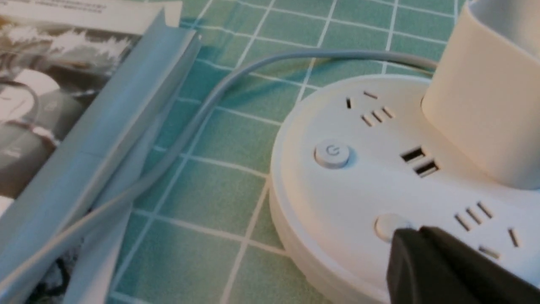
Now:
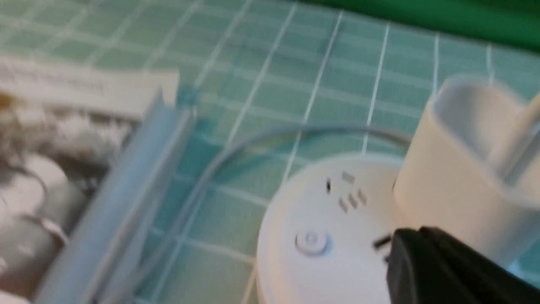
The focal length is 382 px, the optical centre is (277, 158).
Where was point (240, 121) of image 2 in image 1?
[248, 49]
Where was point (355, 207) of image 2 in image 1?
[379, 123]
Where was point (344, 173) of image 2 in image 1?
[365, 92]
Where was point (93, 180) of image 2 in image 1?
[89, 91]
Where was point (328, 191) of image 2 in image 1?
[348, 107]
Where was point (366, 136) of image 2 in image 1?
[385, 64]
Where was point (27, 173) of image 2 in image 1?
[16, 84]
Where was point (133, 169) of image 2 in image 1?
[134, 83]
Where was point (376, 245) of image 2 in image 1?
[405, 158]
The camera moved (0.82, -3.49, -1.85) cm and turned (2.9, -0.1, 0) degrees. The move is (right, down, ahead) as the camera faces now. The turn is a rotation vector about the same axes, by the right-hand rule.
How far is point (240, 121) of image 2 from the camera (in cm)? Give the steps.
Same point in image 1: (248, 49)
Lens distortion: small
With the camera's turn undone = (248, 49) rotated by (-2.9, 0.1, 0) degrees = (249, 70)
Shift in y = 70 - 121 = -51 px
Pixels from centre = 70 - 158 = -88 px
Depth = (focal length * move down - pixels from centre * move ahead) / shift = (382 * (-3.49) - (-88) * (-1.85)) / (-51) = (-1333.18 - 162.8) / (-51) = -1495.98 / (-51) = 29.3 cm
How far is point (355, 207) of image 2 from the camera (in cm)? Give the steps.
Same point in image 1: (379, 123)
Lens distortion: small
With the camera's turn undone = (379, 123) rotated by (-2.9, 0.1, 0) degrees = (379, 142)
Shift in y = 142 - 207 = -65 px
Pixels from centre = 142 - 158 = -16 px
Depth = (focal length * move down - pixels from centre * move ahead) / shift = (382 * (-3.49) - (-16) * (-1.85)) / (-65) = (-1333.18 - 29.6) / (-65) = -1362.78 / (-65) = 21.0 cm
